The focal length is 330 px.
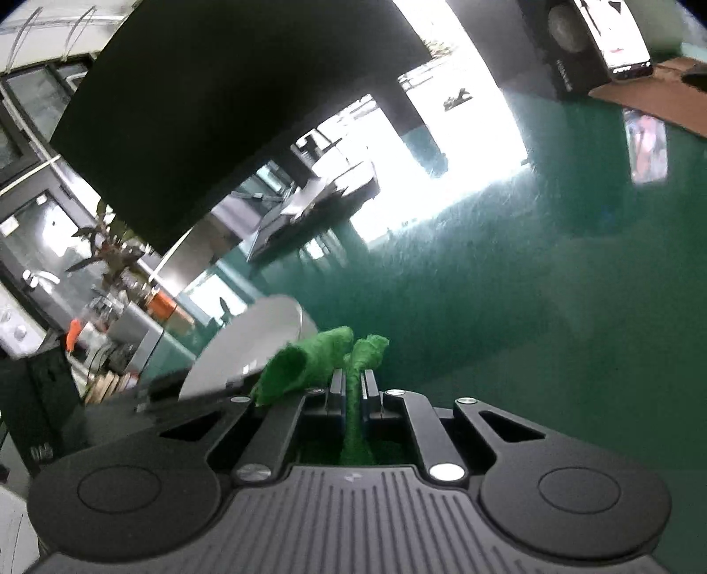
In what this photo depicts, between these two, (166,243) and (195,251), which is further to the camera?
(195,251)

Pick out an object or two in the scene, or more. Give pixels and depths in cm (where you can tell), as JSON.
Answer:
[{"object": "green cloth", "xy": [318, 362]}, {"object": "bowl", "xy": [248, 349], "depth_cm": 21.8}]

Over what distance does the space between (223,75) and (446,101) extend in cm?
49.3

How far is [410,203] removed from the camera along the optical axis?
0.30 metres

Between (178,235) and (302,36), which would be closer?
(302,36)

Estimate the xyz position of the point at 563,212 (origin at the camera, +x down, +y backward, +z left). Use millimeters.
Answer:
(-55, -171, -135)

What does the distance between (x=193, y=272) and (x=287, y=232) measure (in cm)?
142.2

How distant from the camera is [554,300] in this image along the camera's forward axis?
139 millimetres

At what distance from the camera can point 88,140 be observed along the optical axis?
33.5 centimetres

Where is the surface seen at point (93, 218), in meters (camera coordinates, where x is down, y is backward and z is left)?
(-0.338, -1.044, 1.077)

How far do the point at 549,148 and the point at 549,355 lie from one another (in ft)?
0.67

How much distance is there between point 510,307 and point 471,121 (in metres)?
0.33

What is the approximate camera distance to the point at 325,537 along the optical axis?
3.9 centimetres

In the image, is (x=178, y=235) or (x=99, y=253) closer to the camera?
(x=178, y=235)

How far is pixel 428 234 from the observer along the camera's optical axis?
24.5 centimetres

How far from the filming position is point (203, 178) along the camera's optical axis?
411mm

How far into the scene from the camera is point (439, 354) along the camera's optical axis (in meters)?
0.16

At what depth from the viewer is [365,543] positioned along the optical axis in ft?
0.12
